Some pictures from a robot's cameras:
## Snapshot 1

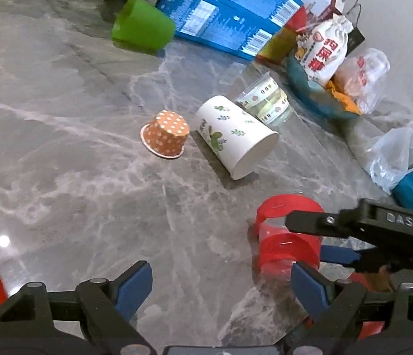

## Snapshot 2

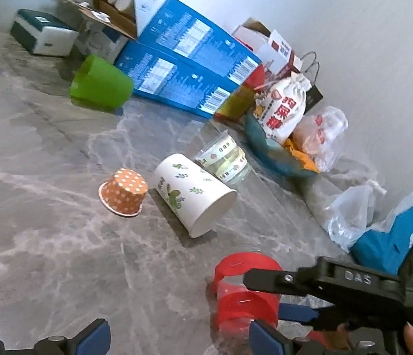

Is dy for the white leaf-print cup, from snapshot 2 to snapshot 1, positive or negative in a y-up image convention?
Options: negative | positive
positive
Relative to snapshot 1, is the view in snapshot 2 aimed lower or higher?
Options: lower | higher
higher
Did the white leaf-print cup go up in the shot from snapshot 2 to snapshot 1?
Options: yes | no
yes
